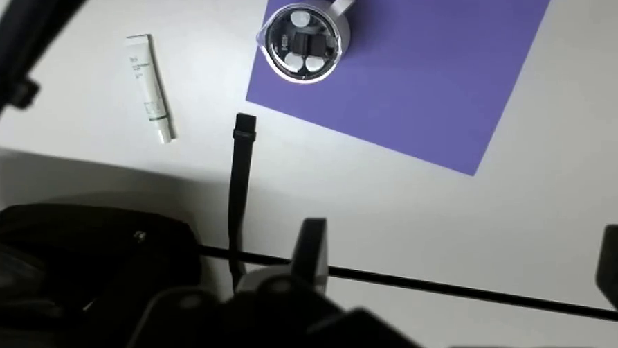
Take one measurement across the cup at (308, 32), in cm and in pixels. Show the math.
Real size ≈ 8.5 cm
Edges: (302, 1), (319, 80)
Size in pixels = √((319 - 302)² + (80 - 1)²) = 81 px
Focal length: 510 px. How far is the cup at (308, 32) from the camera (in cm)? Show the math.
Depth = focal length · real size / size in pixels = 510 · 8.5 / 81 = 53.5 cm
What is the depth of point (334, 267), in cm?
77.6
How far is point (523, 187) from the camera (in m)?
0.704
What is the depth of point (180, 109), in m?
0.691
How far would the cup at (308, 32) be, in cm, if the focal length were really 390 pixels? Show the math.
Depth = focal length · real size / size in pixels = 390 · 8.5 / 81 = 40.9 cm
